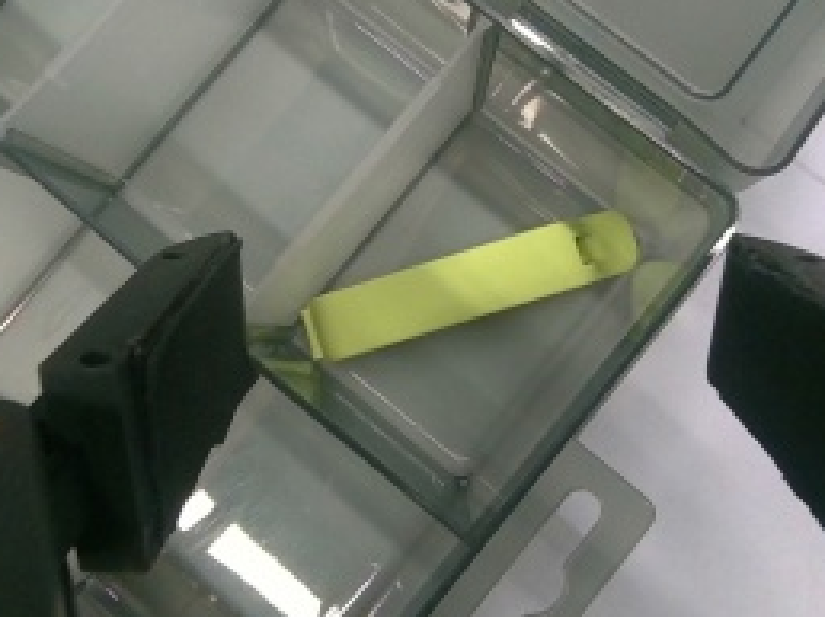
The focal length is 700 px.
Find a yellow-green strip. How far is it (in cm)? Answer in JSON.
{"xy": [468, 289], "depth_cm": 13.1}
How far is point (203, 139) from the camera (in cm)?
14.7
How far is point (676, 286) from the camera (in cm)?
9.1
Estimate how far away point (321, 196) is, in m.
0.15
